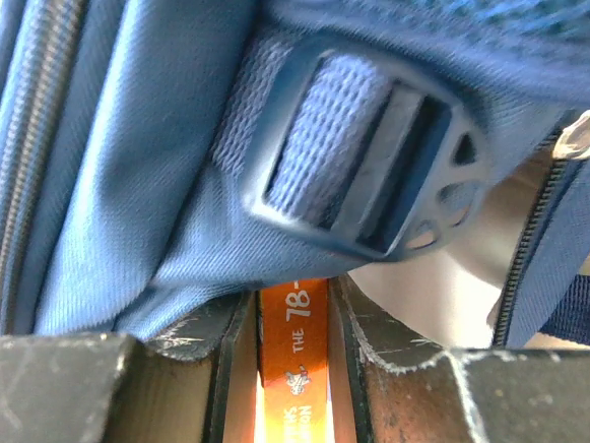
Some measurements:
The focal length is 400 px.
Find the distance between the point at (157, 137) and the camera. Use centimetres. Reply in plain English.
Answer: In camera coordinates, the point at (157, 137) has a depth of 7.7 cm.
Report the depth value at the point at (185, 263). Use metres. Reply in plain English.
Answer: The point at (185, 263) appears at a camera distance of 0.090 m.
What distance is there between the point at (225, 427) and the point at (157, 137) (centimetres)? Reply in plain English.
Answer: Measured point to point, the point at (225, 427) and the point at (157, 137) are 5.4 cm apart.
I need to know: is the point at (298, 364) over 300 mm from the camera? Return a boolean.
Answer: False
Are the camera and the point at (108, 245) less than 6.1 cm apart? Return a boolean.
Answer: False
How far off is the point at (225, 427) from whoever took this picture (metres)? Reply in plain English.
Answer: The point at (225, 427) appears at a camera distance of 0.067 m.
